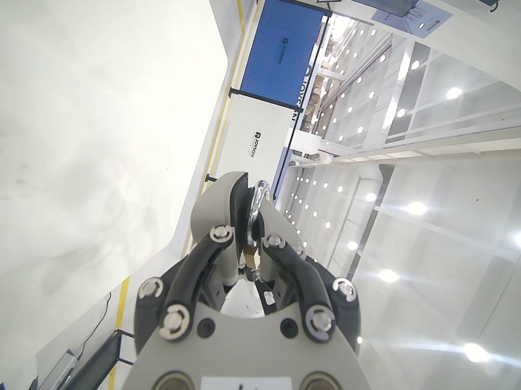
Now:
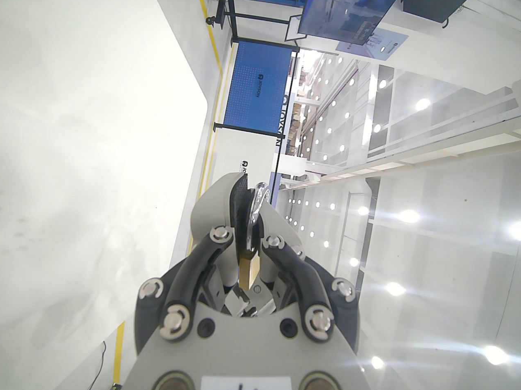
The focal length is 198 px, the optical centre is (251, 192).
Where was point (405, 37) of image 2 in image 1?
[449, 15]
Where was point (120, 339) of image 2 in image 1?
[124, 290]
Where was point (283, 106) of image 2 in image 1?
[305, 78]
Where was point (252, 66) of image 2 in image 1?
[277, 28]
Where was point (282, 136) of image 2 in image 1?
[299, 110]
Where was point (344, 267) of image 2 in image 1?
[342, 249]
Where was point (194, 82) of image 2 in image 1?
[217, 32]
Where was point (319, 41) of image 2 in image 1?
[354, 7]
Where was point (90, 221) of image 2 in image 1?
[100, 173]
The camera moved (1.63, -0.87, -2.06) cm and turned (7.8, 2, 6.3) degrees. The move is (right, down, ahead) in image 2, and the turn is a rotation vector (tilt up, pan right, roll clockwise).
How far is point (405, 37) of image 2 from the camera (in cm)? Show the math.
In image 1: (449, 15)
Lens distortion: too large to triangulate
Depth ≈ 260.5 cm
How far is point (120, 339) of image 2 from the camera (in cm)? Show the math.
In image 1: (124, 290)
Lens distortion: too large to triangulate
Depth ≈ 158.4 cm
